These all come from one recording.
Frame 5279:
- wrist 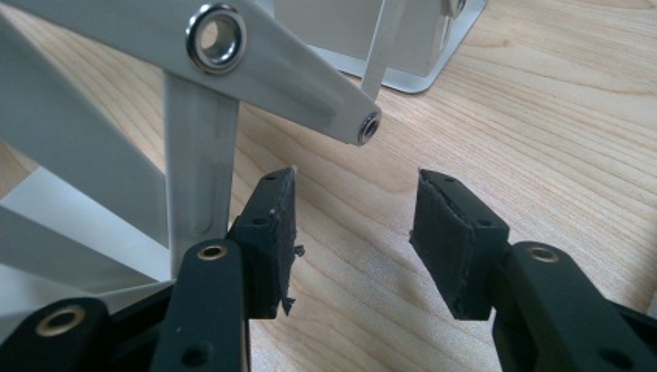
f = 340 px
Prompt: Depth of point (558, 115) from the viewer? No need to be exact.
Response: about 147 mm

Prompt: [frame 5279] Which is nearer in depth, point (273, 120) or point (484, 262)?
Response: point (484, 262)

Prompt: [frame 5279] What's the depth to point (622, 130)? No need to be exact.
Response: about 139 mm

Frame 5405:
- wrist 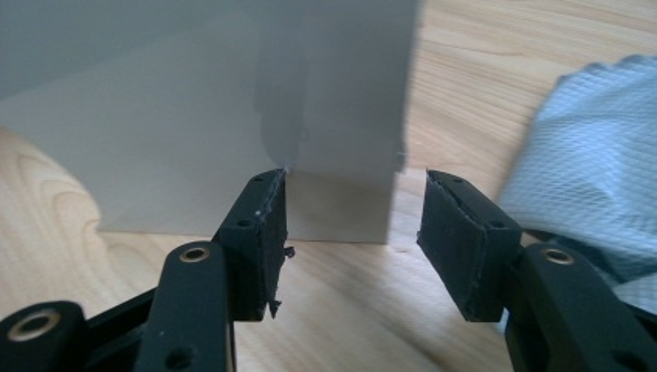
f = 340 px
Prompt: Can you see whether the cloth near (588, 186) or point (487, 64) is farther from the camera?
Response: point (487, 64)

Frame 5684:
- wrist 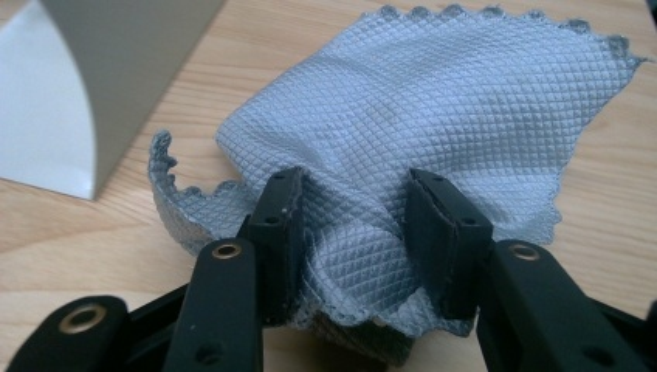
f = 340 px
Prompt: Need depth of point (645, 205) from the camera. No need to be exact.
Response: about 135 mm

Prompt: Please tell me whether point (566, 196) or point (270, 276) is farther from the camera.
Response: point (566, 196)

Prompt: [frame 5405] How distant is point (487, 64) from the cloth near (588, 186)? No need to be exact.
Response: about 105 mm

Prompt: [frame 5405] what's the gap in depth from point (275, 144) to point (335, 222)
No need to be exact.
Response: about 33 mm

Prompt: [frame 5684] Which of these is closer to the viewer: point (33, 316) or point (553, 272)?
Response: point (553, 272)

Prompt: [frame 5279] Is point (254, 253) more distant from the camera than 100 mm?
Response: no

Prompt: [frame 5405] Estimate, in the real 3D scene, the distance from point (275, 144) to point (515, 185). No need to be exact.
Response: about 103 mm

